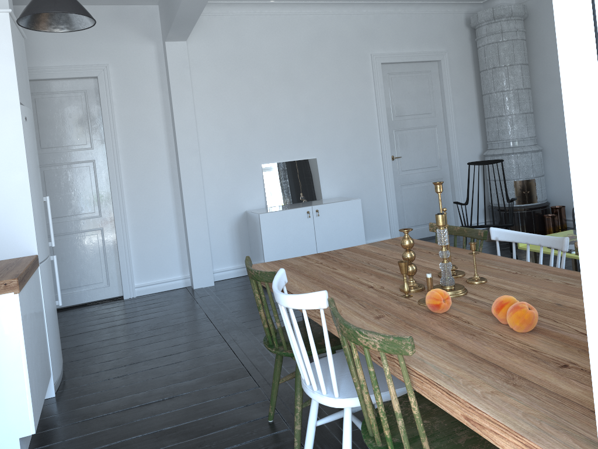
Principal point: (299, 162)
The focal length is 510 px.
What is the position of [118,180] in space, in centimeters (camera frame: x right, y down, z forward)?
(-190, 18, 541)

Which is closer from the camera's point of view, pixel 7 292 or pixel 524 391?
pixel 524 391

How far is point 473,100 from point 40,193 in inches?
223

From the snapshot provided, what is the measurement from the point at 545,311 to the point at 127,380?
2634 mm

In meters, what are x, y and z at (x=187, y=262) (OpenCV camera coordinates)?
(-1.23, 1.10, 5.67)

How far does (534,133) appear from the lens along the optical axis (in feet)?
21.9

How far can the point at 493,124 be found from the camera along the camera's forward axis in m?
6.73

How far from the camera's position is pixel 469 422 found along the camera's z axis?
1.14 metres

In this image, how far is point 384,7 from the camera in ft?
21.7

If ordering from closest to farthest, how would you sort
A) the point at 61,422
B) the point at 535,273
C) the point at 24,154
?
the point at 535,273 → the point at 61,422 → the point at 24,154

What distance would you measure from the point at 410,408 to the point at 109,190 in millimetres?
4491

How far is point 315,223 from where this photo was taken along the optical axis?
562 cm

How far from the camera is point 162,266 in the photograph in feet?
18.3

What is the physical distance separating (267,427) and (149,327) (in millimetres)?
2151

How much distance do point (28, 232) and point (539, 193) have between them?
19.2 feet

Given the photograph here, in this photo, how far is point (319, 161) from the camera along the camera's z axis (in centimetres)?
626

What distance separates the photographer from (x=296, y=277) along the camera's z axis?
248 cm

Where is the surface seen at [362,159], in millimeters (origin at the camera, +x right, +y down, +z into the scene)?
(797, -41, 6467)

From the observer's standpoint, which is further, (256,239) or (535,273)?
(256,239)

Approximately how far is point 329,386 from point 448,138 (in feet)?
18.0

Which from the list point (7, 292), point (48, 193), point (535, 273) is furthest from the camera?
point (48, 193)

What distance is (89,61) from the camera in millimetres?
5364

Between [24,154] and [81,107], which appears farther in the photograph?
[81,107]
